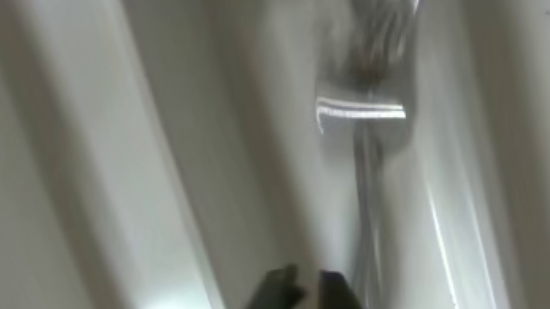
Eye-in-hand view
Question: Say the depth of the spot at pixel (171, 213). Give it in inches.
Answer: 9.7 in.

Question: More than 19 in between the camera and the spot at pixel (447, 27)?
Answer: No.

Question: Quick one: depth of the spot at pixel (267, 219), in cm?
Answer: 23.2 cm.

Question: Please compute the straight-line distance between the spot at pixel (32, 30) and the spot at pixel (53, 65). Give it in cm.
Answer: 1.8 cm.

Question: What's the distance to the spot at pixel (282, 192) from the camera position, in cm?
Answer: 22.9 cm.

